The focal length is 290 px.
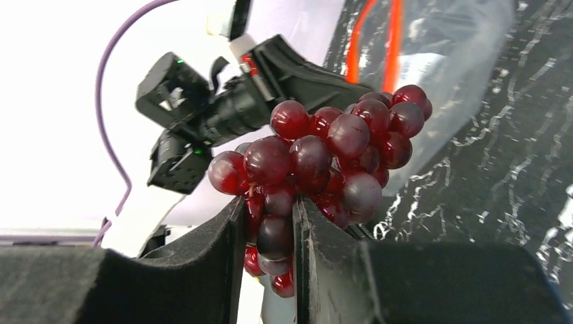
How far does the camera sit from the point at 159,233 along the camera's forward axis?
1.678 ft

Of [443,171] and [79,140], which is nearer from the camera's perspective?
[443,171]

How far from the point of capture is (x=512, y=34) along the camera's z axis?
1.196ft

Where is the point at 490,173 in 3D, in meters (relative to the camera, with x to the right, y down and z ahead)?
(0.256, 0.010, 0.364)

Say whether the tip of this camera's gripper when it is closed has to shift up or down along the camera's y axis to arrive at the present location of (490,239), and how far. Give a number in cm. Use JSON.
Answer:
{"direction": "down", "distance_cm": 7.5}

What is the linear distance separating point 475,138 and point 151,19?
63.0 centimetres

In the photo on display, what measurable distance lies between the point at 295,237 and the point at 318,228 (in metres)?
0.019

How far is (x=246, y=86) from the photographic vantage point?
0.286m

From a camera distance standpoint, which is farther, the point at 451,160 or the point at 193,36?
the point at 193,36

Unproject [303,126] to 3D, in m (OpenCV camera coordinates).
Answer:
(0.008, -0.019, 0.146)

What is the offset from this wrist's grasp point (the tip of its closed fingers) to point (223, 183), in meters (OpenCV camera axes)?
(-0.020, -0.009, -0.020)

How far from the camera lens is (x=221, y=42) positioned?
0.279 meters

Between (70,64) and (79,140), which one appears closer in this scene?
(70,64)

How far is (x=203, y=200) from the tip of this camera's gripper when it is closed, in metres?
0.725

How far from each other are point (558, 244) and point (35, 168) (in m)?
0.887

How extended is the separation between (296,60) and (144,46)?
46.6cm

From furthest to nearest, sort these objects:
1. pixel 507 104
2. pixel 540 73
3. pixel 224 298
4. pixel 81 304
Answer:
pixel 507 104, pixel 540 73, pixel 224 298, pixel 81 304

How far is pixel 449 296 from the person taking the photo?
0.100 feet

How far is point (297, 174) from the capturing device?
0.427ft

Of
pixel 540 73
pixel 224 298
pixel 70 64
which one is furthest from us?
pixel 70 64

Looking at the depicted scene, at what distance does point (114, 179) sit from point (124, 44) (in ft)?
1.018

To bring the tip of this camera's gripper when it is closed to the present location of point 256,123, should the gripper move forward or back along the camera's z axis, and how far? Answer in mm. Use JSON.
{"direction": "forward", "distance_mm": 172}

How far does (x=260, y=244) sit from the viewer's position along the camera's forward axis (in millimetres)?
126

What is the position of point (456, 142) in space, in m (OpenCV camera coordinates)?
(0.238, -0.031, 0.408)

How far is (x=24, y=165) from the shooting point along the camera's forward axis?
2.017 ft

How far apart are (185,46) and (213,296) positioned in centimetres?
67.6

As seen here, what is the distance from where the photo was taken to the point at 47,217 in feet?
2.206
